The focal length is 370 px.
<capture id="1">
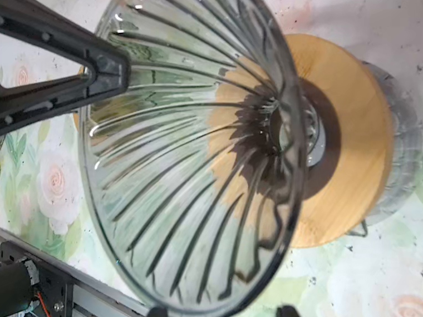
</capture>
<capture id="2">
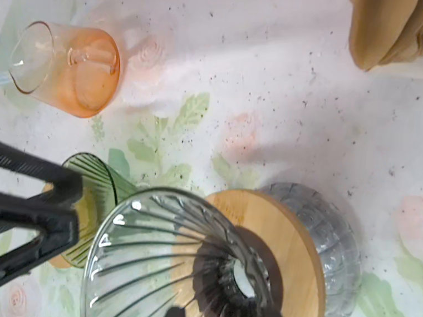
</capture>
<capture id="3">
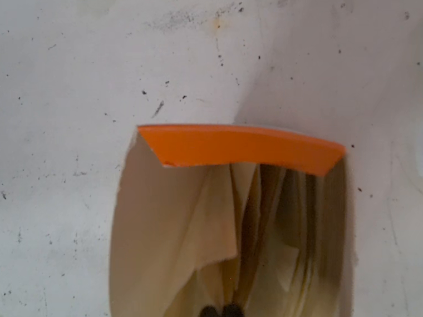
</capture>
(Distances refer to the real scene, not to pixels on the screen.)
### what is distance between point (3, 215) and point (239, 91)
19.1 cm

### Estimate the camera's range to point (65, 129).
25.5 cm

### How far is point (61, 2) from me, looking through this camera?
25.5 cm

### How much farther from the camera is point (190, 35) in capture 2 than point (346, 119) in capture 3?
19.8 cm

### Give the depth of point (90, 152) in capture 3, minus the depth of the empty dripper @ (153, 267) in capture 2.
3.5 cm

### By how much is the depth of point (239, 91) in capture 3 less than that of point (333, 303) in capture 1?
8.4 cm

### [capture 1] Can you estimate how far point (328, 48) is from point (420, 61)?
11.2 cm

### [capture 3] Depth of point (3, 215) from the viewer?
27.6 cm

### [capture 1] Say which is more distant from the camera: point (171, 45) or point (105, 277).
point (105, 277)

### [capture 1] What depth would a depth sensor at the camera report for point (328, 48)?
17.0 cm

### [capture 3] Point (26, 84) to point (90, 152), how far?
7.3 cm

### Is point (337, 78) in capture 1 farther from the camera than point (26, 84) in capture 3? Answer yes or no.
no

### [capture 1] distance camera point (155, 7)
13.2 cm

